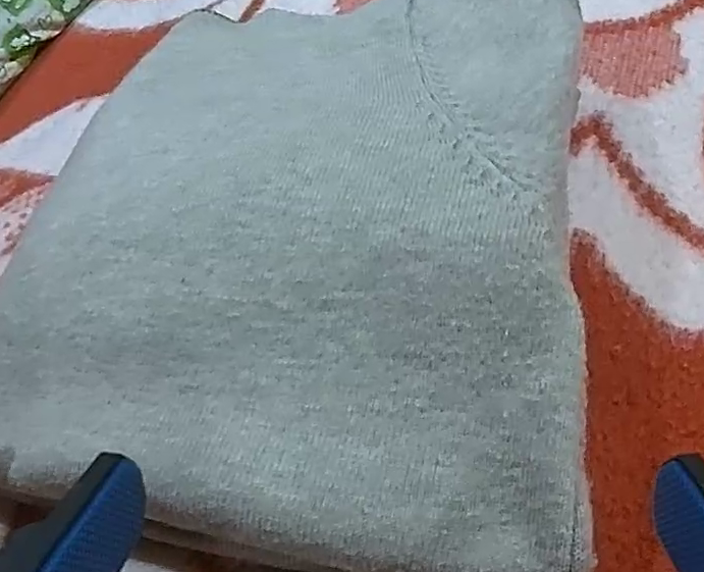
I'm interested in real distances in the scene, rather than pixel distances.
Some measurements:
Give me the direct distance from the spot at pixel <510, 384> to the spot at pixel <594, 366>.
~0.067 m
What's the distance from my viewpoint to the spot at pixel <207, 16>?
0.371 m, roughly.
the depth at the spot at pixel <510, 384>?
It's about 0.158 m away.
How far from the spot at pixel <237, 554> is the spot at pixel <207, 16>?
~0.328 m
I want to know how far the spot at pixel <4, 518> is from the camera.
Maybe 0.203 m.
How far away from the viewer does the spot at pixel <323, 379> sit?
It's roughly 0.172 m from the lens.
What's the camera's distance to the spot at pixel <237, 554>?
Depth: 0.171 m.
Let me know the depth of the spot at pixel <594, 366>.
It's roughly 0.208 m from the lens.
